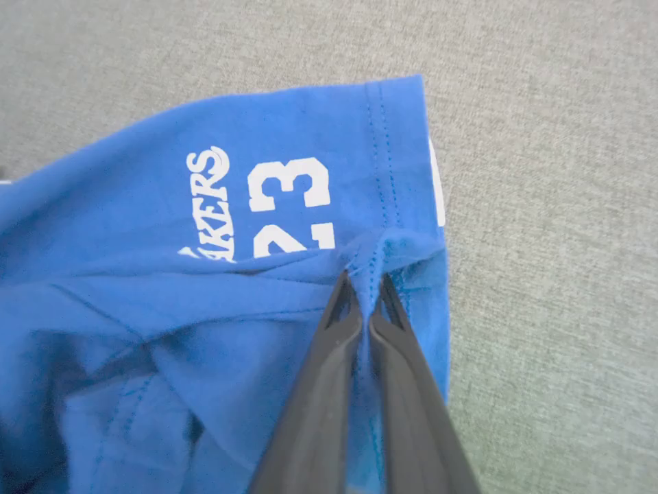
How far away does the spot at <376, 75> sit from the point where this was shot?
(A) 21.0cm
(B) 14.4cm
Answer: B
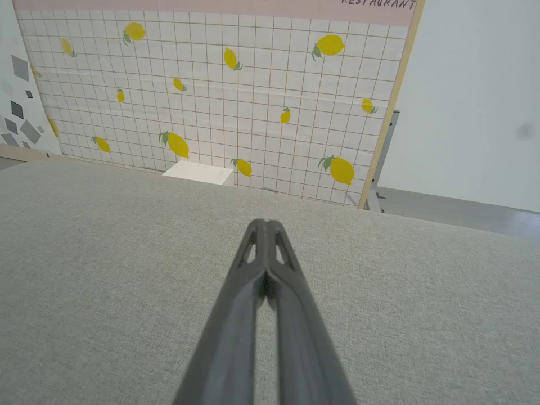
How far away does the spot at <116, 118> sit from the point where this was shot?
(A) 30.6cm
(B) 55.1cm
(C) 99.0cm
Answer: C
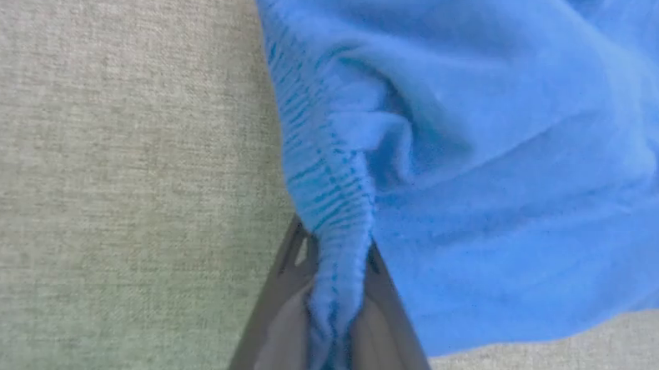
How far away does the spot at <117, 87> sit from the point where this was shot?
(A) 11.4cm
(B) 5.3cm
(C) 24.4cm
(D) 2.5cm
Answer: A
